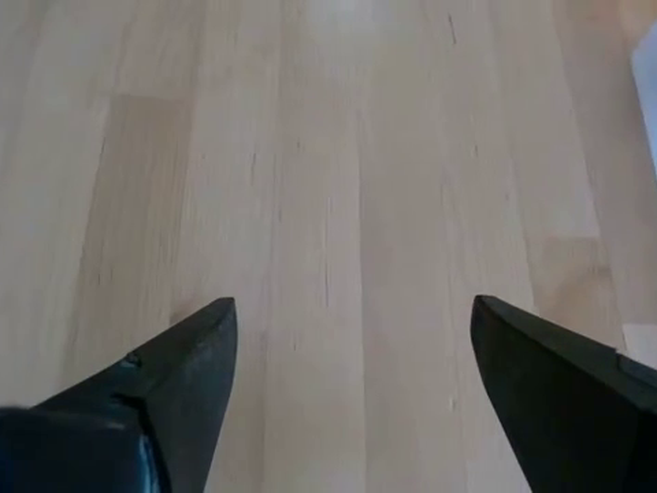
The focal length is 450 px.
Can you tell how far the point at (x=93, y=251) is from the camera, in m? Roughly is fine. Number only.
0.21
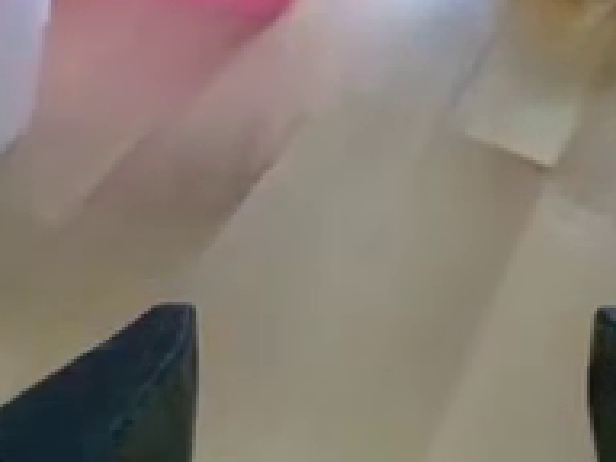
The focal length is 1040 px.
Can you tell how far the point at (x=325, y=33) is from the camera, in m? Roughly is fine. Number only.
0.44
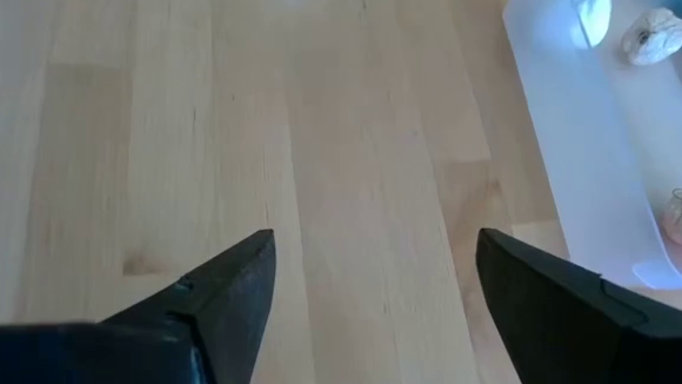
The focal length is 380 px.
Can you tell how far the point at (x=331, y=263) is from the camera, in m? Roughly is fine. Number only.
0.22
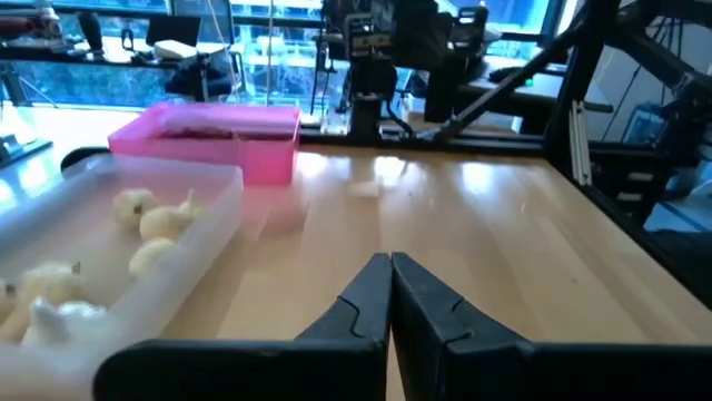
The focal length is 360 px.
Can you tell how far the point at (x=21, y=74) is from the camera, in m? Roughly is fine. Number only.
3.17
